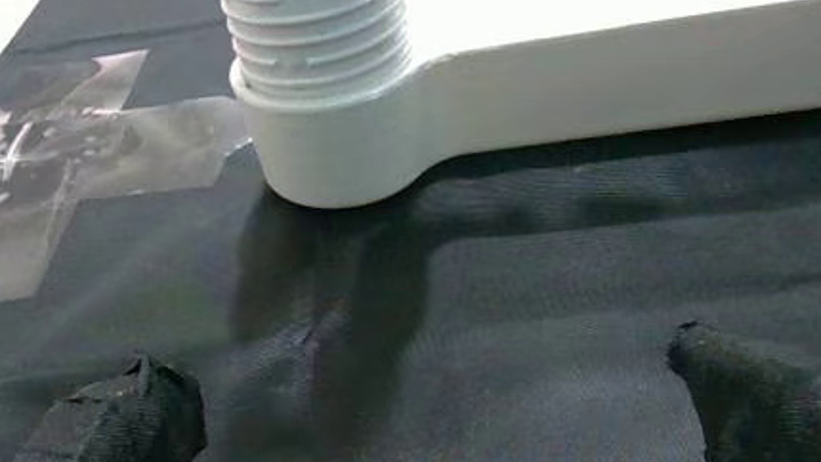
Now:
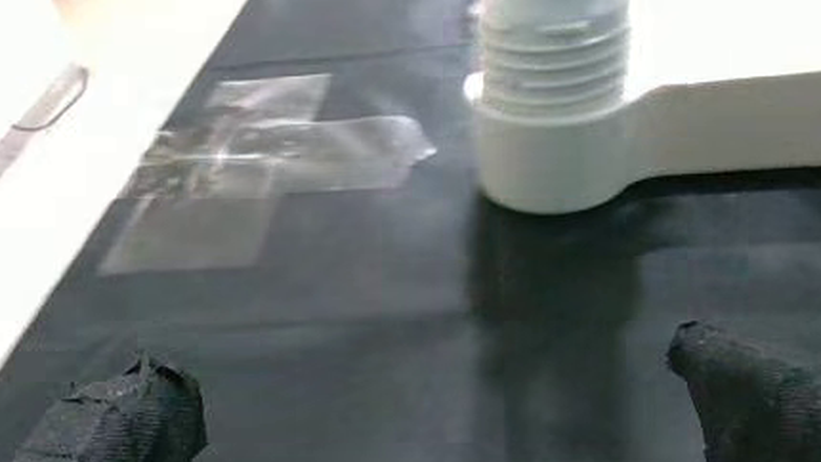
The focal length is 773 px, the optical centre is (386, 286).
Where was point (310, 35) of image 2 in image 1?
[124, 11]
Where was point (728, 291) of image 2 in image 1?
[540, 284]
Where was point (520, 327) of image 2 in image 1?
[316, 346]
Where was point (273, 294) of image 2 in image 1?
[48, 328]
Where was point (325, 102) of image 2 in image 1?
[138, 85]
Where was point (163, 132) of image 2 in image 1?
out of view
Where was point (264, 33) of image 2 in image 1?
[75, 12]
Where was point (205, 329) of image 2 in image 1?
out of view
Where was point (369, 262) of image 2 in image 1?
[159, 279]
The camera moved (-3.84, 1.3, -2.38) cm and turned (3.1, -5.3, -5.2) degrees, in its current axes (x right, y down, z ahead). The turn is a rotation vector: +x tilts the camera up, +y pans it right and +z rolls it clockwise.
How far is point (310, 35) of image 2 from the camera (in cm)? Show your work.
Match in image 1: (124, 11)
Lens distortion: small
With the camera's turn undone = (124, 11) rotated by (-3.1, 5.3, 5.2) degrees = (228, 45)
Shift in x = 228 - 310 = -82 px
Pixels from centre = 228 - 386 = -158 px
Depth = (focal length * move right - pixels from centre * move ahead) / shift = (773 * (-3.84) - (-158) * (-2.38)) / (-82) = (-2968.32 - 376.04) / (-82) = -3344.36 / (-82) = 40.8 cm
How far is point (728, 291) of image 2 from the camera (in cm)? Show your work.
Match in image 1: (540, 284)
Lens distortion: small
With the camera's turn undone = (540, 284) rotated by (-3.1, 5.3, 5.2) degrees = (614, 344)
Shift in x = 614 - 728 = -114 px
Pixels from centre = 614 - 386 = 228 px
Depth = (focal length * move right - pixels from centre * move ahead) / shift = (773 * (-3.84) - 228 * (-2.38)) / (-114) = (-2968.32 - (-542.64)) / (-114) = -2425.68 / (-114) = 21.3 cm
